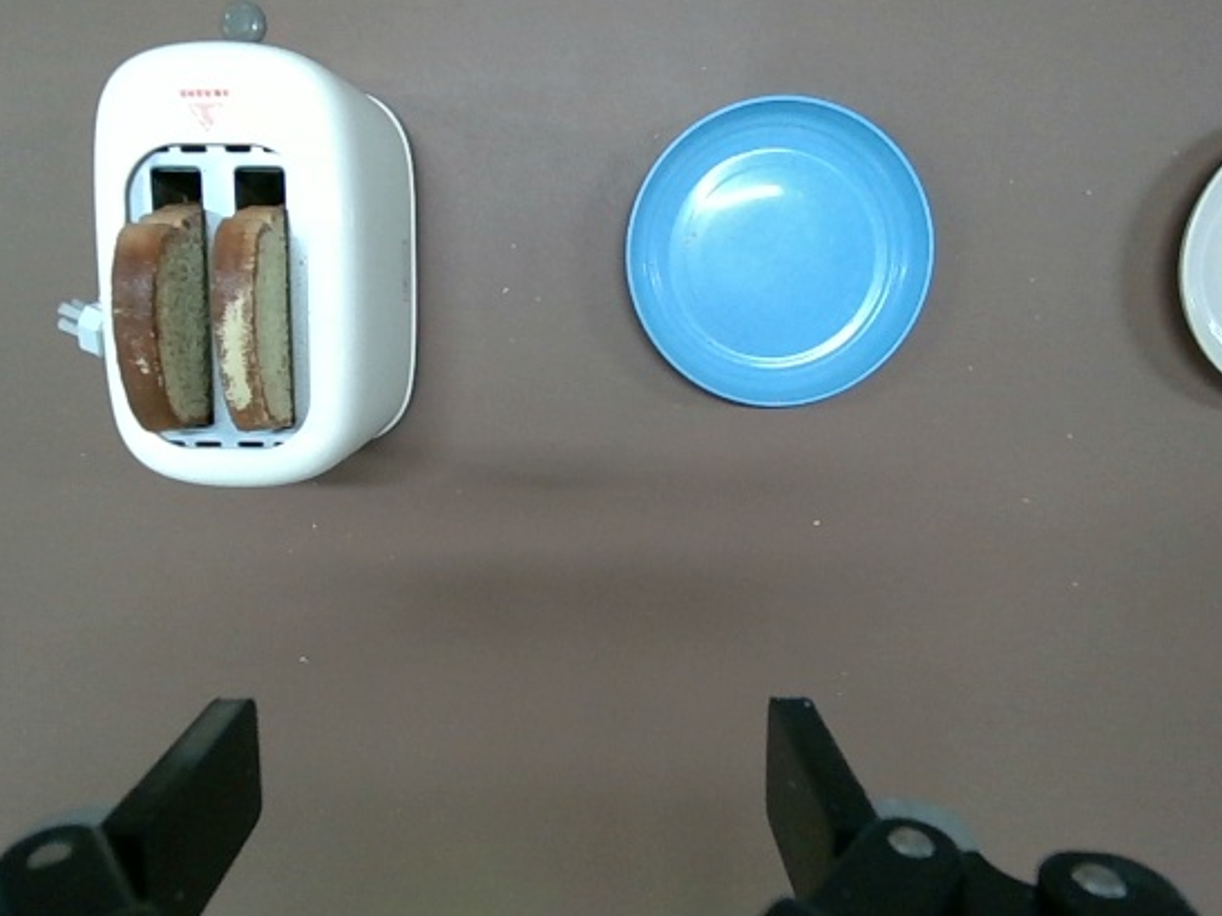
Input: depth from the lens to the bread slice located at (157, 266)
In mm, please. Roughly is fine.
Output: 378 mm from the camera.
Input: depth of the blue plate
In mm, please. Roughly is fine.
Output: 566 mm from the camera.
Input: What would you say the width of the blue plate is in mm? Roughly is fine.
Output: roughly 196 mm
